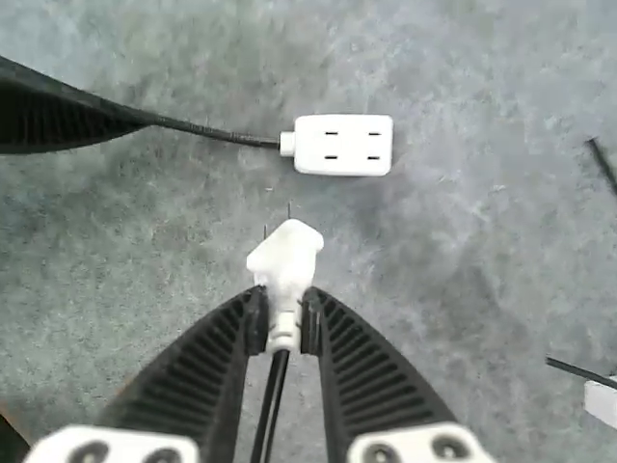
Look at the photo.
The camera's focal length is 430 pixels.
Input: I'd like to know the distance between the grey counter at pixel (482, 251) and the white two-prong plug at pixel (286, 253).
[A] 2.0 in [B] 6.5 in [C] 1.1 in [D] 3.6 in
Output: [B]
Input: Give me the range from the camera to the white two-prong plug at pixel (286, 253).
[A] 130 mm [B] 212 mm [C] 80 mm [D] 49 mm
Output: [A]
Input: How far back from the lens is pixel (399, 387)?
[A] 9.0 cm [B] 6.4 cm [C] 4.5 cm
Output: [A]
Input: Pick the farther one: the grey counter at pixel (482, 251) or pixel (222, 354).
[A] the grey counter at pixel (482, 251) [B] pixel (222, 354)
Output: [A]
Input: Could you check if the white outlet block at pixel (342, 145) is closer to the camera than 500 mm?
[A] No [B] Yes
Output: [B]
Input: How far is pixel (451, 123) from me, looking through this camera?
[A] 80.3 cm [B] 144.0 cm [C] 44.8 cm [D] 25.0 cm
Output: [D]
